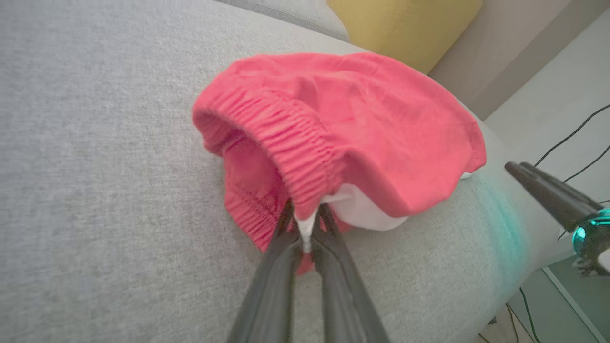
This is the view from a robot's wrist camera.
(1) camera to the surface at column 503, row 151 distance pls
Use centimeters. No need to be exact.
Solution: 43 centimetres
(2) Assess if the surface at column 483, row 46 is at a larger distance from the camera than the surface at column 139, row 257.
Solution: yep
(3) Estimate the distance from the camera to the surface at column 421, row 46. Use centimeters. No need to be exact.
Solution: 71 centimetres
